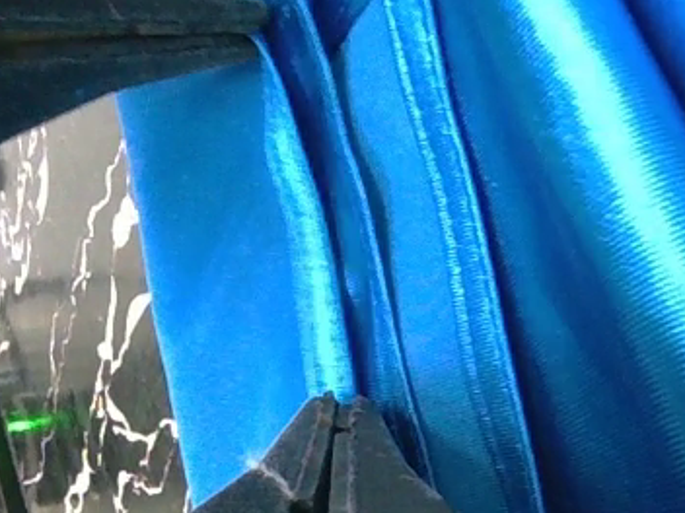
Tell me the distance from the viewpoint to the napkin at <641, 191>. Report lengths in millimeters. Around 95 millimeters
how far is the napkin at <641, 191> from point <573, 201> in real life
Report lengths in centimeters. Around 0.9 centimeters
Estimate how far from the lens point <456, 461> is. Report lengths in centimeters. Around 12.5 centimeters
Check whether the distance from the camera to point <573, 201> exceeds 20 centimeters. No
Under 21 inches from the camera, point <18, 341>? Yes
